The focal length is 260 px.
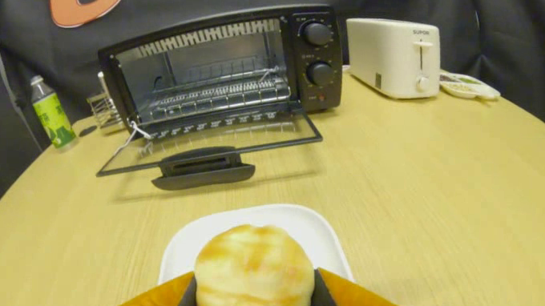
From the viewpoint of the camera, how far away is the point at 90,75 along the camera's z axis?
2.055ft

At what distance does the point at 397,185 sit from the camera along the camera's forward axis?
0.235m

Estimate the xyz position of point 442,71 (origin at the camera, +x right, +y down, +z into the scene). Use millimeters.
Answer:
(436, -252, 540)

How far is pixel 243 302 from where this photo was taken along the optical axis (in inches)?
4.09

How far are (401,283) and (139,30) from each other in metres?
0.825

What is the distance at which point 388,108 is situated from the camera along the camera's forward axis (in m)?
0.403

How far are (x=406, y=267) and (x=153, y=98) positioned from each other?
46.8 centimetres

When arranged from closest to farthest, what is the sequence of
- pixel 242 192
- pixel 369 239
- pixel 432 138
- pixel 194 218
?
pixel 369 239, pixel 194 218, pixel 242 192, pixel 432 138

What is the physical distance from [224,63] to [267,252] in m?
0.520

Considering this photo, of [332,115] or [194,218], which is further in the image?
[332,115]

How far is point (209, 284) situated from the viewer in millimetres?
113

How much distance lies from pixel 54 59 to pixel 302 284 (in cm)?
94.1

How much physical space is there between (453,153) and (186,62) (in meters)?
0.544

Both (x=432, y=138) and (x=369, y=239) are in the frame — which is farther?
(x=432, y=138)

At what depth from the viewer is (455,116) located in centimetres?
35.8

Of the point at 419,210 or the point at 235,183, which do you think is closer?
the point at 419,210

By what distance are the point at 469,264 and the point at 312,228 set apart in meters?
0.135

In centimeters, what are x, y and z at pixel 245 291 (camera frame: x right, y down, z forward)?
(-1.2, 7.5, 10.8)

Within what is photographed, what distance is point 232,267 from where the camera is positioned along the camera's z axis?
119mm

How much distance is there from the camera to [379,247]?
172 mm

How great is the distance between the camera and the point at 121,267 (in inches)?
7.04

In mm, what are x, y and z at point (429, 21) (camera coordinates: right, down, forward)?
(558, -553, 686)

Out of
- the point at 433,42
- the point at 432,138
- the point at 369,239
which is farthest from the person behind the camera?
the point at 433,42
